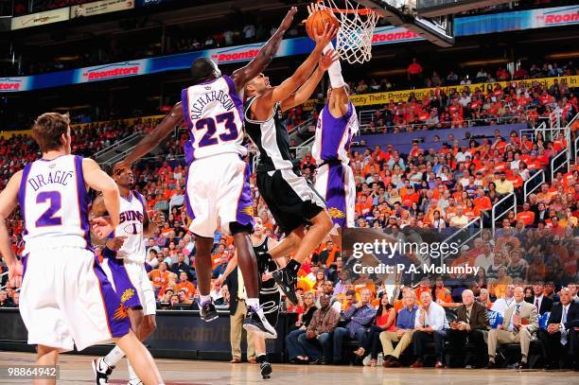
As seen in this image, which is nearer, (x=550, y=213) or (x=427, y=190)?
(x=550, y=213)

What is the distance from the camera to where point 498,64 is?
2750 cm

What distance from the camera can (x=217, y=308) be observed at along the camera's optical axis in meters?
13.8

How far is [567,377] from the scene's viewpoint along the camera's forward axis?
901cm

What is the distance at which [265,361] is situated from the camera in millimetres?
9297

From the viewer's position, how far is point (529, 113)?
64.5 ft

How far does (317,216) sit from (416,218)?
8686 mm

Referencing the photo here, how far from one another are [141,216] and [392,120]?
1486 centimetres

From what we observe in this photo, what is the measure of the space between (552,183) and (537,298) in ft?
17.3

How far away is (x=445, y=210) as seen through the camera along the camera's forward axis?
1605 centimetres

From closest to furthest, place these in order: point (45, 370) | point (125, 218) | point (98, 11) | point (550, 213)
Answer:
point (45, 370)
point (125, 218)
point (550, 213)
point (98, 11)

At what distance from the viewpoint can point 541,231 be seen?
36.6ft

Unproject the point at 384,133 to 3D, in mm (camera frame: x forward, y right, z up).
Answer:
(21594, 2624, 1619)

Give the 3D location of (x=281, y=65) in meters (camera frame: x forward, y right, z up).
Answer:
(29.33, -0.30, 4.75)

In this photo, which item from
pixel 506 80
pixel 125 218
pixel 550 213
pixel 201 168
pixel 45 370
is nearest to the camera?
pixel 45 370

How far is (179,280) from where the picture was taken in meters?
16.1

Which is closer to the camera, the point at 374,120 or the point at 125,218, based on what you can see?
the point at 125,218

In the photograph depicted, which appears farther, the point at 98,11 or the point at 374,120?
the point at 98,11

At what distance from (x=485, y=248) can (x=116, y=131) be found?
20.9 metres

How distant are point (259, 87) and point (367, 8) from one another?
58.6 inches

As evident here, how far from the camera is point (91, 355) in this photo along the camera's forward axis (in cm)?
1500

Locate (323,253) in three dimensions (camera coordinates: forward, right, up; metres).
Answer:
(14.74, 0.63, -1.14)

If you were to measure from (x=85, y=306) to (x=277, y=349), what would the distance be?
26.8 ft
